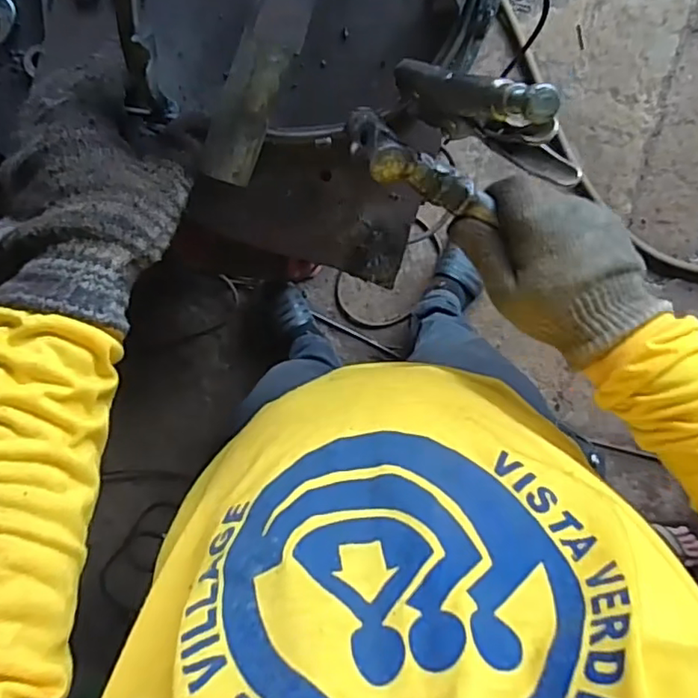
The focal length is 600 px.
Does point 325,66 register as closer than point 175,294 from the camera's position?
Yes

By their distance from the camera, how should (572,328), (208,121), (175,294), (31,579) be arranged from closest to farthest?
1. (31,579)
2. (208,121)
3. (572,328)
4. (175,294)

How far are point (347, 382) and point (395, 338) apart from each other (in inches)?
35.86

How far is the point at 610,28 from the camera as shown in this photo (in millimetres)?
1101

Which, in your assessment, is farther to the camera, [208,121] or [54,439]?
[208,121]

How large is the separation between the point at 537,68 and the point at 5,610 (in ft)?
3.919

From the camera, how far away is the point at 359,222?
0.405 m

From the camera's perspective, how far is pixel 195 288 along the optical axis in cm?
124.0

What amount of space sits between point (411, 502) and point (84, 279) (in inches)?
8.05

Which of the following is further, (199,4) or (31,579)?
(199,4)

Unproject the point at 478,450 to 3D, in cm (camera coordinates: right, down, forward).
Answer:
(6.3, 4.7, 30.0)

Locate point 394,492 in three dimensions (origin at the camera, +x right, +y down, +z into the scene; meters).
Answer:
(0.020, 0.060, 0.271)

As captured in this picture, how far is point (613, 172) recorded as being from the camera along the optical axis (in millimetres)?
1182

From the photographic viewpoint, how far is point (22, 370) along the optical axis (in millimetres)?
298

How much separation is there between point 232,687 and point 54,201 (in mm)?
257

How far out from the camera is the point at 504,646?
0.219m

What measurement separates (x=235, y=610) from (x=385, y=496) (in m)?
0.076

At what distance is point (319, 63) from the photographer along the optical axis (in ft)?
1.233

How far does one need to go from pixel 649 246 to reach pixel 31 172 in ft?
3.974

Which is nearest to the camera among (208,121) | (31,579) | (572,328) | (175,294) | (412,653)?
(412,653)

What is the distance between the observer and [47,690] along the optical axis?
291 mm

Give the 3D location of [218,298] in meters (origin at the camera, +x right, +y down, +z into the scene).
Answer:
(-0.278, -0.117, 1.261)

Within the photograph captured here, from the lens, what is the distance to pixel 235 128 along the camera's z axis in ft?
1.115
